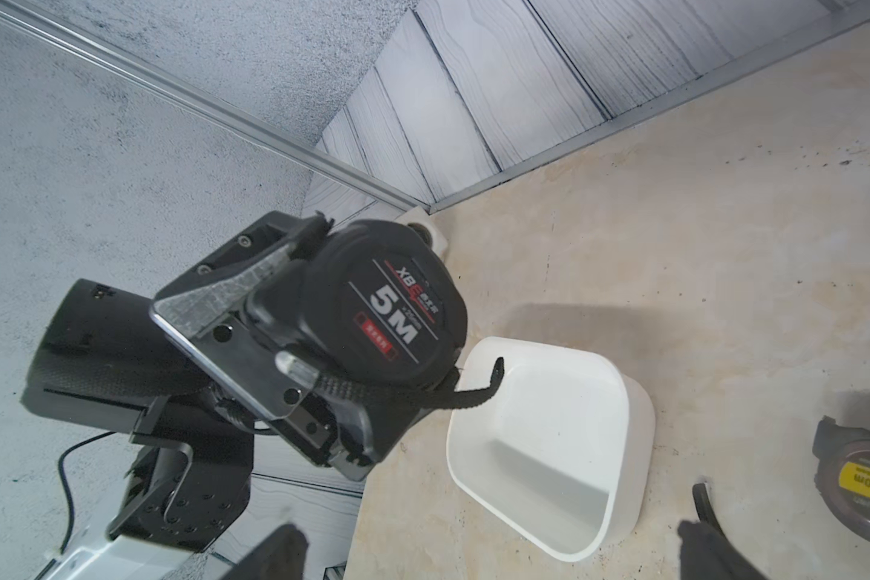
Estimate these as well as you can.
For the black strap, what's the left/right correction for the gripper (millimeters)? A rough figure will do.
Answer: 25 mm left to line up with the black strap.
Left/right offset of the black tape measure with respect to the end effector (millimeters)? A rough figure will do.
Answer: 38 mm left.
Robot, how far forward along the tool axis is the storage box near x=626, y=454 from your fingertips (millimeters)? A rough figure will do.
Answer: 176 mm ahead.
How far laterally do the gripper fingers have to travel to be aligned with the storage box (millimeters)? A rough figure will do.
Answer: Probably 102 mm right.
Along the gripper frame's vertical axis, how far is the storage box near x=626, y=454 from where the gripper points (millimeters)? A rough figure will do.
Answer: The gripper's vertical error to the storage box near x=626, y=454, expressed in its own frame, is 158 mm down.
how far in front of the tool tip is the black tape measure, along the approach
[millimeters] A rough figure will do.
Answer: 61 mm more.
